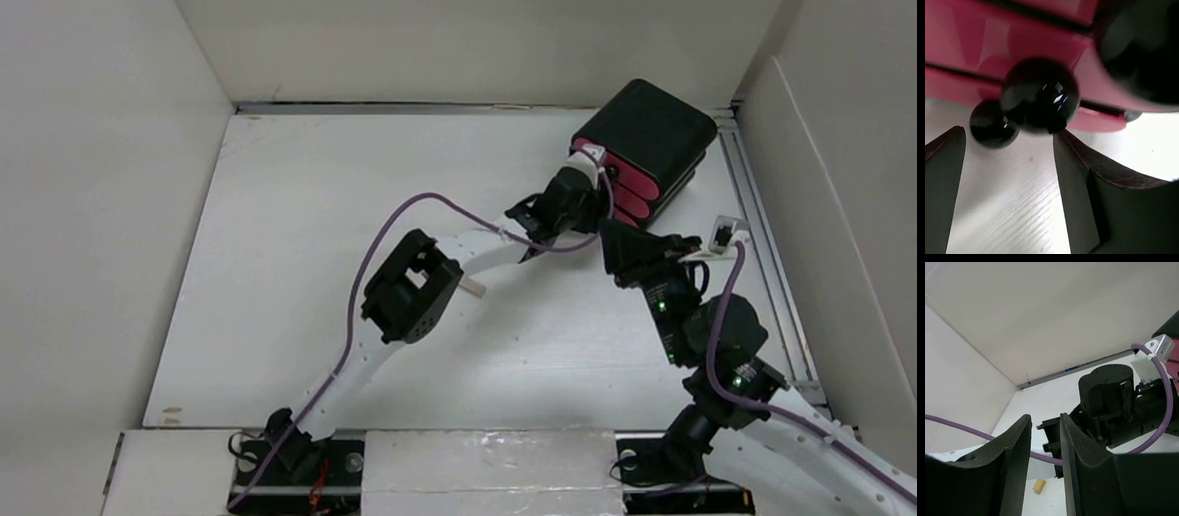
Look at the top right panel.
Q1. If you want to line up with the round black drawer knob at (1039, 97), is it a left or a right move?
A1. right

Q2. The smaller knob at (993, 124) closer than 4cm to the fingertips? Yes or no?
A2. Yes

